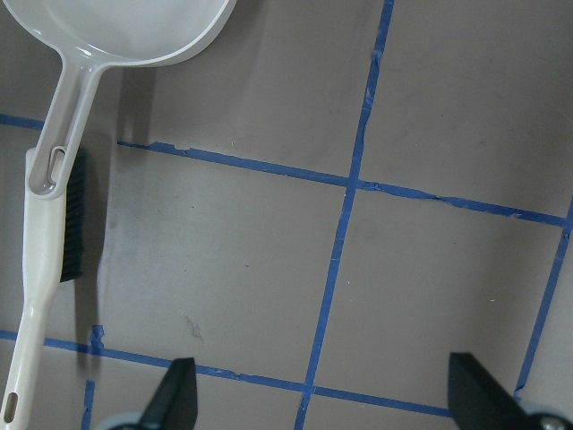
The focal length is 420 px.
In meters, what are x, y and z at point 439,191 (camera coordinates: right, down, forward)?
(0.157, -0.026, 0.431)

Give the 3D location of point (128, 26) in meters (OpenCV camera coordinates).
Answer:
(-0.156, -0.187, 0.407)

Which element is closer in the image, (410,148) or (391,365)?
(410,148)

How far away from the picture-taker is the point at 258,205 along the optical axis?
43.6 cm

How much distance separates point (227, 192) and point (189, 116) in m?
0.09

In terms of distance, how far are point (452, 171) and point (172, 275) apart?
315mm

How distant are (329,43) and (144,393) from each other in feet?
1.41

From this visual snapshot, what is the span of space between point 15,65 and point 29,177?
14.4 centimetres

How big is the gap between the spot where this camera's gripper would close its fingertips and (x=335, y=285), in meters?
0.29

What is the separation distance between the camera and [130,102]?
1.376 feet

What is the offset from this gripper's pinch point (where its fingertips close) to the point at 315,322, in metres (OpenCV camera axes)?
(0.018, 0.060, 0.298)

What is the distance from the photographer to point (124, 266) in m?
0.45

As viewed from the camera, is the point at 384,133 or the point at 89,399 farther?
the point at 89,399

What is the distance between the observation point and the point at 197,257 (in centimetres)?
44.7

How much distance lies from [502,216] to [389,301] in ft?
0.48

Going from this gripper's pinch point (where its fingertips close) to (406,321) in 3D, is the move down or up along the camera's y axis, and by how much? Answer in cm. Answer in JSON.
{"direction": "down", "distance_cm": 5.7}

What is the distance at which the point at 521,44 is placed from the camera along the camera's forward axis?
40.4 cm

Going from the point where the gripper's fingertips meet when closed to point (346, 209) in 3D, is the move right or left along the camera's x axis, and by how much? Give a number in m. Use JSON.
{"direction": "right", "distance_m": 0.049}

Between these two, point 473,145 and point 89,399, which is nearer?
point 473,145

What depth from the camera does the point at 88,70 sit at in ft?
1.23

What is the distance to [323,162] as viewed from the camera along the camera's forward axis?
42.7 cm

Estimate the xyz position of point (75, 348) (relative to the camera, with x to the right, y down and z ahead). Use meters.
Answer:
(-0.239, 0.149, 0.466)

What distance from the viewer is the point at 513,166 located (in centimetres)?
42.5

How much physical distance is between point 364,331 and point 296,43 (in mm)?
310

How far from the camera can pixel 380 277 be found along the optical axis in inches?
17.64
